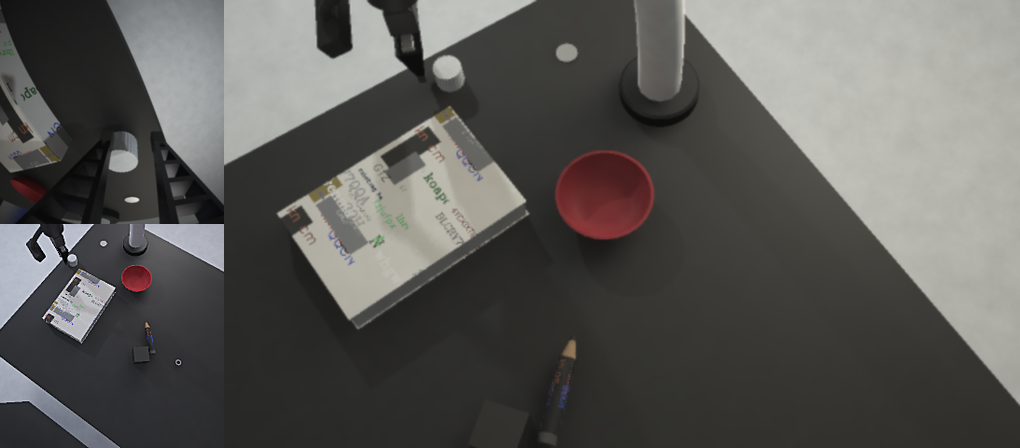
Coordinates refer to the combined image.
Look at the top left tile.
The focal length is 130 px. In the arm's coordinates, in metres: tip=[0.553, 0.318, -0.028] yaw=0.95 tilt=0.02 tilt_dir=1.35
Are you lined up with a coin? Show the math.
Coin: at (132, 199)
Spot straight below the gripper: (132, 120)
Error right in the picture ≈ 0.003 m
Error up in the picture ≈ -0.162 m
Picture right, in the arm's axes = (cos(yaw), sin(yaw)) = (cos(0.95), sin(0.95)) = (0.582, 0.813)
Picture up, in the arm's axes = (-sin(yaw), cos(yaw)) = (-0.813, 0.582)
Move = error right · picture right + error up · picture up = 0.003 · (0.582, 0.813) + (-0.162) · (-0.813, 0.582) = (0.133, -0.092) m
New position = tip + move = (0.553, 0.318) + (0.133, -0.092) = (0.686, 0.226) m
Length of the move = √(0.133² + (-0.092)²) = 0.162 m
Lined up (within 0.02 m)? 0.162 ≥ 0.02, so no
